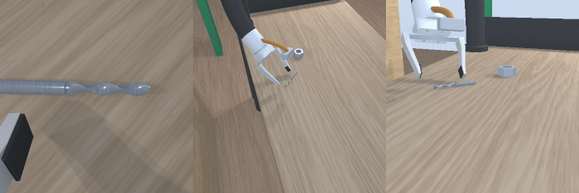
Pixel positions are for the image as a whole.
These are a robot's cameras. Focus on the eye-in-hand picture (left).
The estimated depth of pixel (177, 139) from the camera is 117mm.
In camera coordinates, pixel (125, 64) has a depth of 117mm.
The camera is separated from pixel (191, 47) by 123mm.
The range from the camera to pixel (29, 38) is 111mm.
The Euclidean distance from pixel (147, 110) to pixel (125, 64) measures 33mm.
